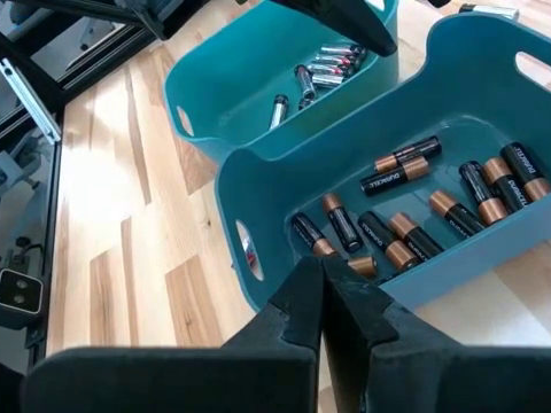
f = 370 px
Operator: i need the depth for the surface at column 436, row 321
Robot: 22.0 cm
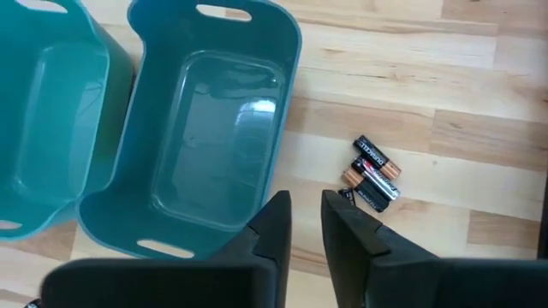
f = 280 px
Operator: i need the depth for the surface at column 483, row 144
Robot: 25.3 cm
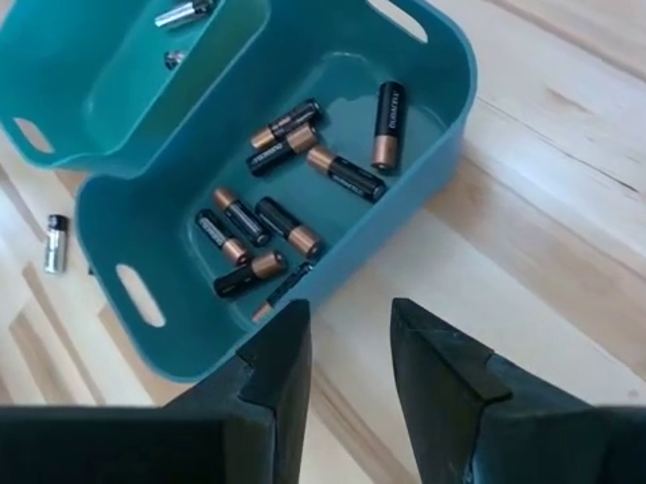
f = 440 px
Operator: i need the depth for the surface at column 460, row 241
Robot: 23.8 cm
